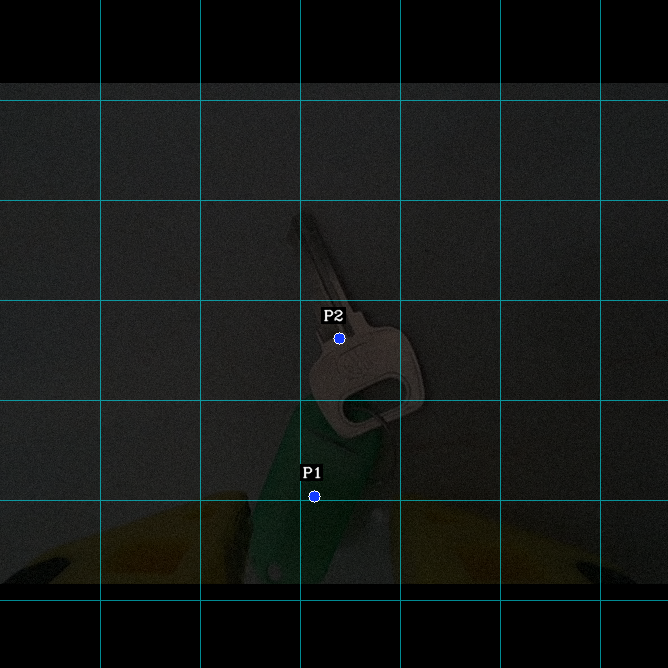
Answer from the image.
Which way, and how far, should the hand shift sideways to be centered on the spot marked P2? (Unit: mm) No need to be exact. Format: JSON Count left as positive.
{"left_mm": -4}
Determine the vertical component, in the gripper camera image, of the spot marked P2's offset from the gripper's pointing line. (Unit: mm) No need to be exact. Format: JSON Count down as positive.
{"down_mm": -31}
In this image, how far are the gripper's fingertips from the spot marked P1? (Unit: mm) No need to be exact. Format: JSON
{"answer_mm": 6}
